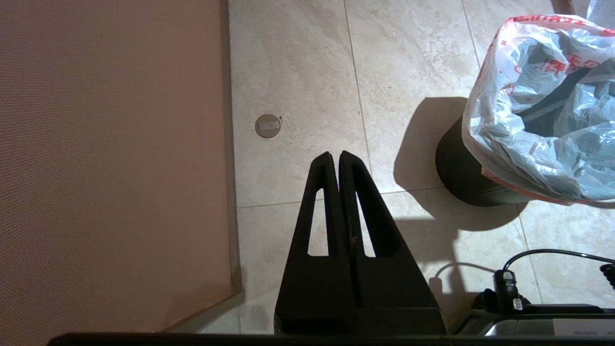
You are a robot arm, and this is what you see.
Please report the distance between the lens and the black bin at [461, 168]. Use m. Roughly 0.595m
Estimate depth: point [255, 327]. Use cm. Roughly 62.5cm
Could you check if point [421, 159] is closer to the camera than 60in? Yes
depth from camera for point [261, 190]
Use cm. Roughly 68.6cm
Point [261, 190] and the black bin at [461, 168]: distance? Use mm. Roughly 412mm
